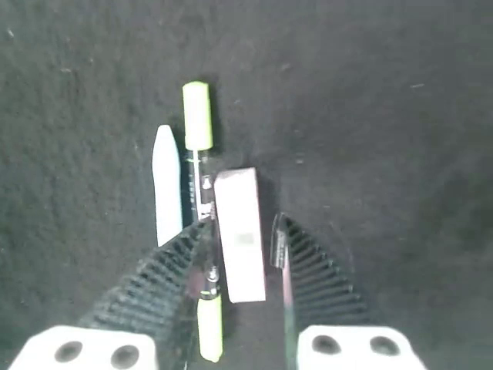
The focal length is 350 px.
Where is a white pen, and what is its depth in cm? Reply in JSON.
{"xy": [167, 186], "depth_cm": 15.3}
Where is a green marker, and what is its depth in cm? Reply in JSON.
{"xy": [196, 116], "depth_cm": 14.3}
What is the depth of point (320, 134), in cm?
15.1
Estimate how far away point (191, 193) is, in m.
0.159
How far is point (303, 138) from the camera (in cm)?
15.2
